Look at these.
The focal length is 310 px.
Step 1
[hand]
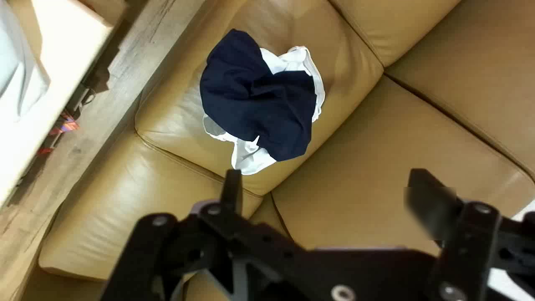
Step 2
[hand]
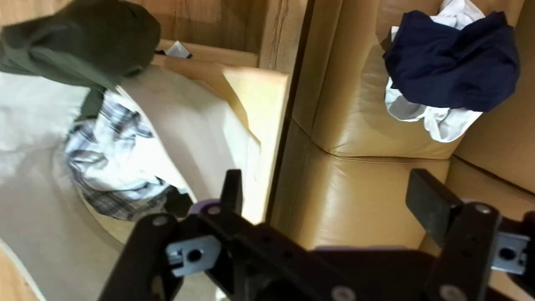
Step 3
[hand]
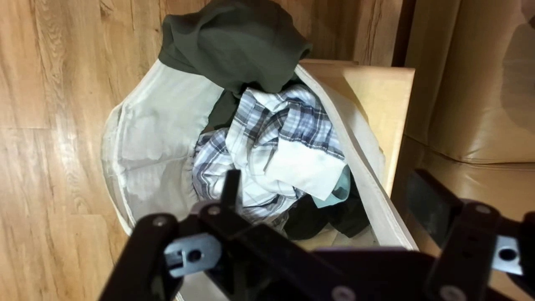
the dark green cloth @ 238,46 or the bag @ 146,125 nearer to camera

dark green cloth

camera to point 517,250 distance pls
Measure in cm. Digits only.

11.2

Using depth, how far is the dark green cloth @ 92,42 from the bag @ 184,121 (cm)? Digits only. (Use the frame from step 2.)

15.3

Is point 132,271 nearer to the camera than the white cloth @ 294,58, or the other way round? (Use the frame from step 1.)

point 132,271

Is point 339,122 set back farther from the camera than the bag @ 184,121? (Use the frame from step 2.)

yes

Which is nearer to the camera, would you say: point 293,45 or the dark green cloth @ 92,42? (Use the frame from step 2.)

dark green cloth @ 92,42

